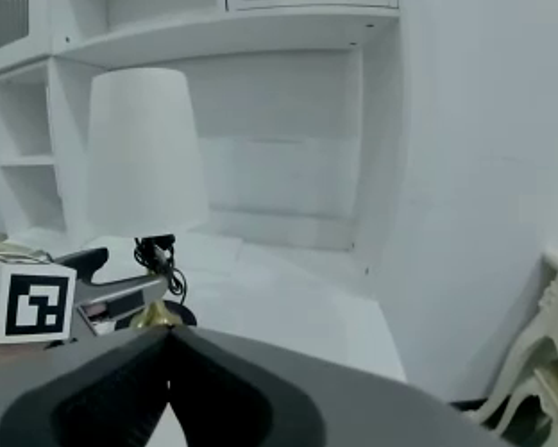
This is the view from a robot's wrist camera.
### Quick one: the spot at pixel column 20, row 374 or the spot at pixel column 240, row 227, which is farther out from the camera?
the spot at pixel column 240, row 227

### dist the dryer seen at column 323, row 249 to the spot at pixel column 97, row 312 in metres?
no dryer in view

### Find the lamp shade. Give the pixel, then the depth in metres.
column 140, row 151, 0.235 meters

